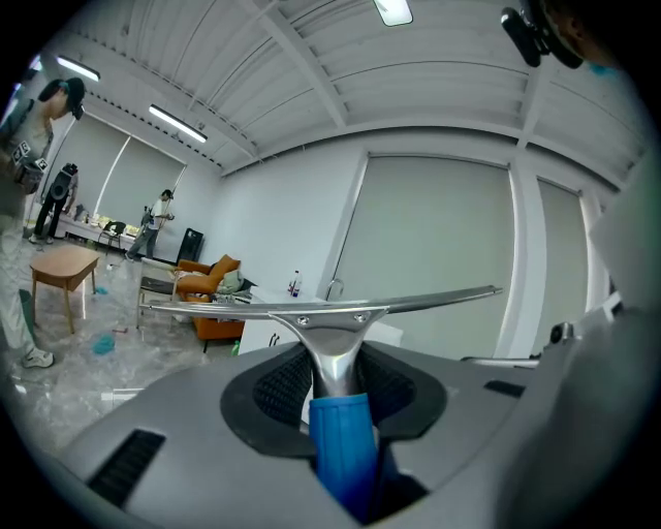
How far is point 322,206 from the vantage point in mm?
1593

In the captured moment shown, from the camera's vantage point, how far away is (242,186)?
2.798 metres

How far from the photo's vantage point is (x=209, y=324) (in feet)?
3.681

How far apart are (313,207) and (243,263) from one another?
132.3cm

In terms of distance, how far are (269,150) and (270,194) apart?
0.929m

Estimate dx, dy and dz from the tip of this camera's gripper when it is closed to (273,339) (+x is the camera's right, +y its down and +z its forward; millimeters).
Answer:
(-370, 430, 800)

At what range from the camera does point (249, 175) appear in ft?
9.114

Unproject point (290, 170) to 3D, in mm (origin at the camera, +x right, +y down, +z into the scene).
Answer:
(-574, -1372, 2062)

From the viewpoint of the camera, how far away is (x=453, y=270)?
1060 mm

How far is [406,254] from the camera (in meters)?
1.270

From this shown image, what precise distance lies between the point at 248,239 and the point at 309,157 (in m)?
1.482

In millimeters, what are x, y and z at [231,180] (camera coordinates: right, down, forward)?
(-2449, -2100, 3253)

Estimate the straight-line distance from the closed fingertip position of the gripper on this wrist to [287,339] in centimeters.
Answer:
89.7

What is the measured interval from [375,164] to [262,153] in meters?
2.067

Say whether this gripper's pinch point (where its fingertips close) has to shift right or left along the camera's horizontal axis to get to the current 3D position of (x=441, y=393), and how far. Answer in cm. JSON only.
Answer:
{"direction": "right", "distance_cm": 3.9}

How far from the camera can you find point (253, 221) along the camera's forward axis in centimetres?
221.4

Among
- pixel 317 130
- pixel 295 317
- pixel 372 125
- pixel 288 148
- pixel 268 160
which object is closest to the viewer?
pixel 295 317

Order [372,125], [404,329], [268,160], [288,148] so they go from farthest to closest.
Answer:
[268,160] → [288,148] → [372,125] → [404,329]

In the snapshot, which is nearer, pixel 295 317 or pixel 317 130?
pixel 295 317

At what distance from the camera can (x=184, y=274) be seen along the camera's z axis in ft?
6.221

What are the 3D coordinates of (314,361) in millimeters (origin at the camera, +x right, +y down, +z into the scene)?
(-9, 59, 85)

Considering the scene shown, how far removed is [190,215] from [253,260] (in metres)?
3.019

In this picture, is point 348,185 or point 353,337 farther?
point 348,185

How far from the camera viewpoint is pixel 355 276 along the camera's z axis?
4.750 feet

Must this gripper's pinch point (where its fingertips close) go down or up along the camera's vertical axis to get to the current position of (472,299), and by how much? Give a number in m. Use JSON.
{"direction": "up", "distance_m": 0.019}

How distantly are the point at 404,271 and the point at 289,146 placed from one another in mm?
2381

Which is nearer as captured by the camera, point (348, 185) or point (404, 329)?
point (404, 329)
